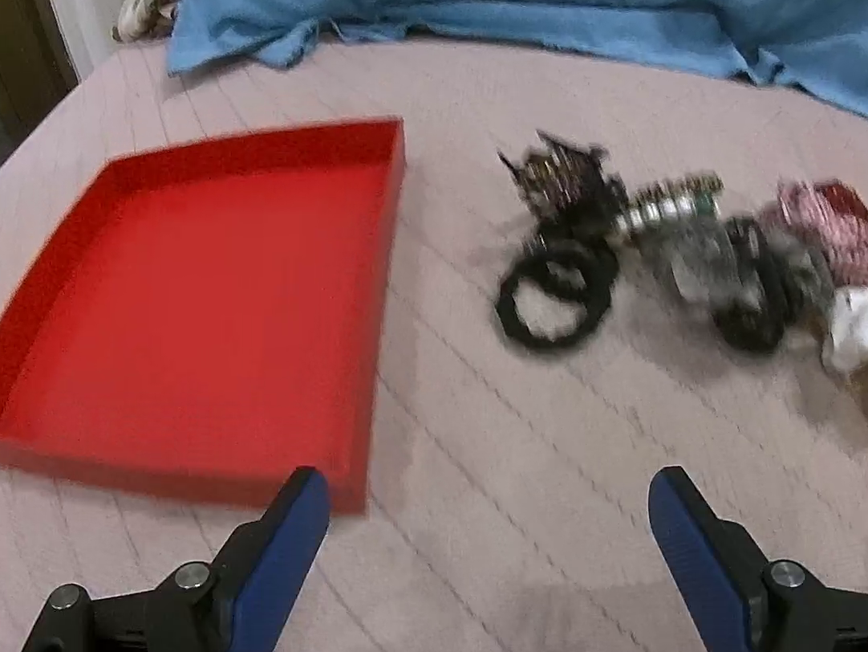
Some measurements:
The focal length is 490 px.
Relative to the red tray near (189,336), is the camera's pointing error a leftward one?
No.
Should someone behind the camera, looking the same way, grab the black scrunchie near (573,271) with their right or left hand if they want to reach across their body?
Left.
